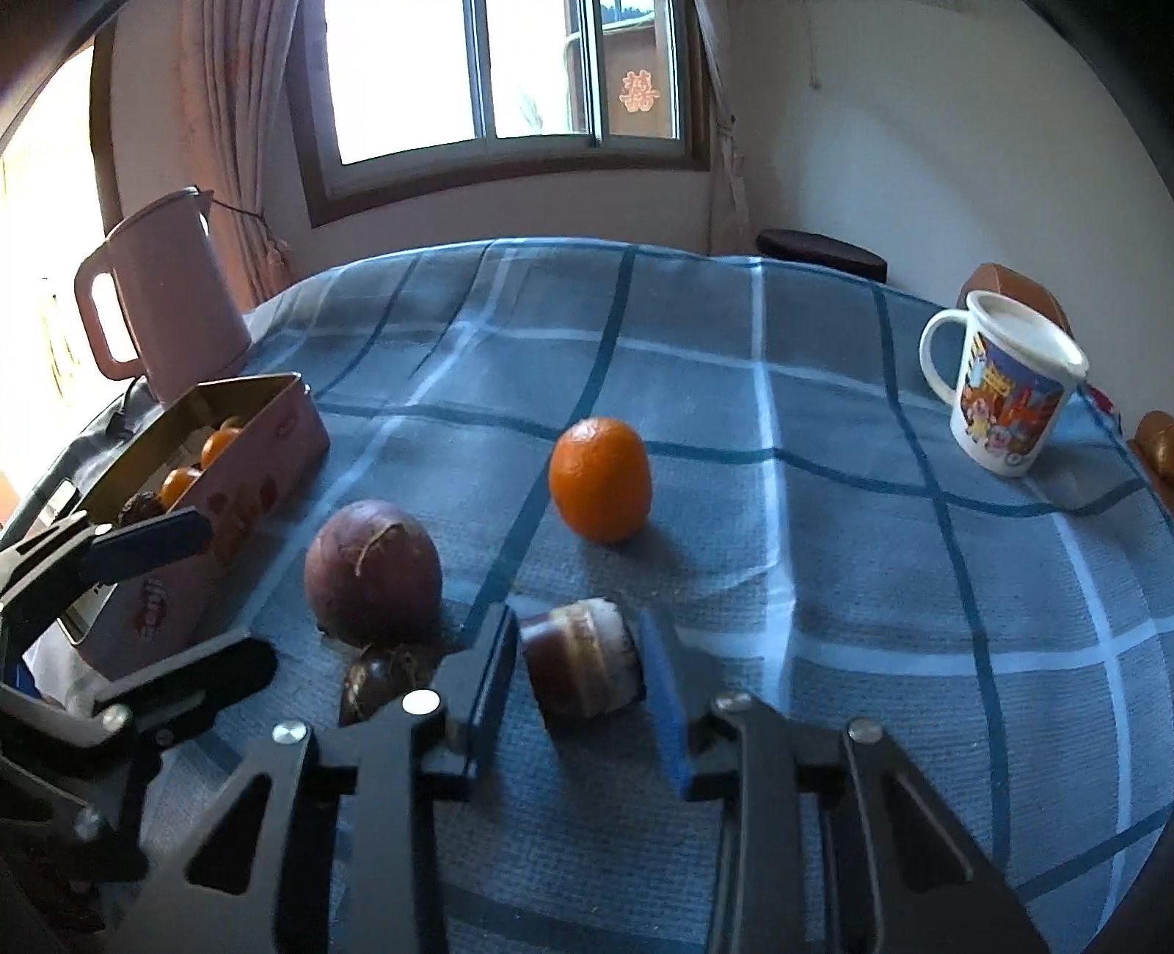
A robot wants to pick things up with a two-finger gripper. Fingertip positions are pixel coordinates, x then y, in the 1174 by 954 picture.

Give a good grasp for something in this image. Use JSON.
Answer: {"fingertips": [[525, 505], [675, 503]]}

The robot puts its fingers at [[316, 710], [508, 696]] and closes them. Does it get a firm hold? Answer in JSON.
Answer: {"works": true}

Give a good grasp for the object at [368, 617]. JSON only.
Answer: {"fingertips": [[302, 629], [473, 602]]}

